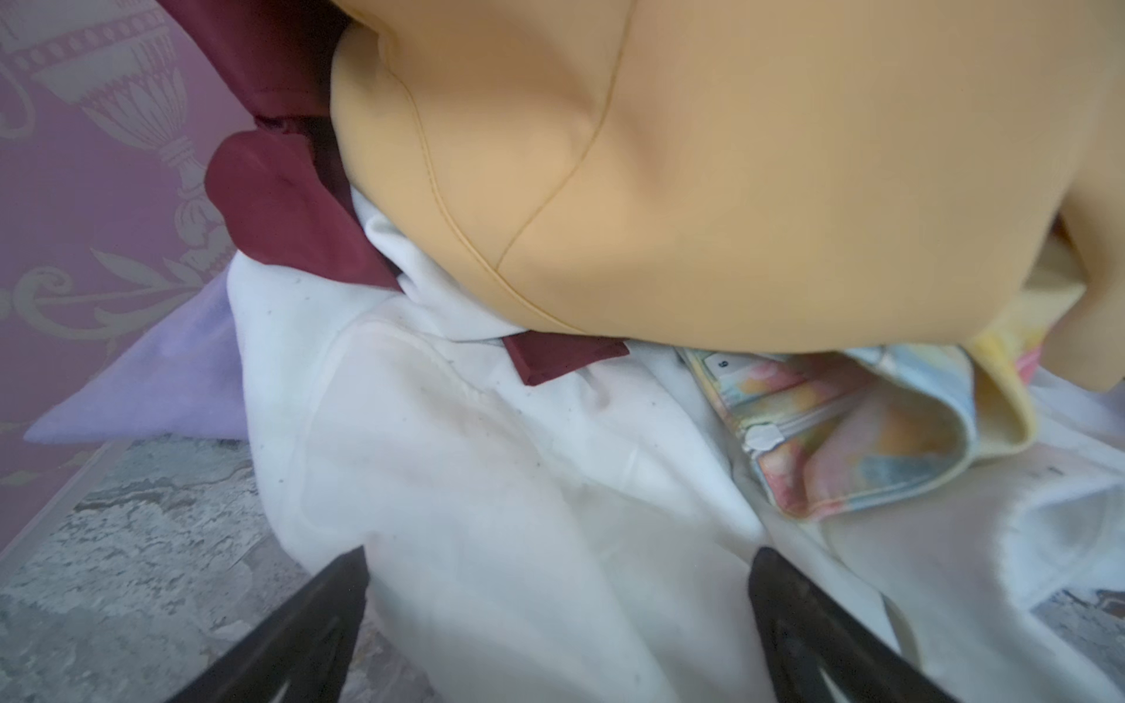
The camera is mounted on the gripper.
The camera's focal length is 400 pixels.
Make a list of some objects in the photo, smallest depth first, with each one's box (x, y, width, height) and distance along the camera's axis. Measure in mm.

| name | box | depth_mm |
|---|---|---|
| white cloth garment | [229, 197, 544, 506] | 118 |
| dark red garment | [159, 0, 469, 385] | 128 |
| lavender fabric garment | [25, 271, 222, 173] | 167 |

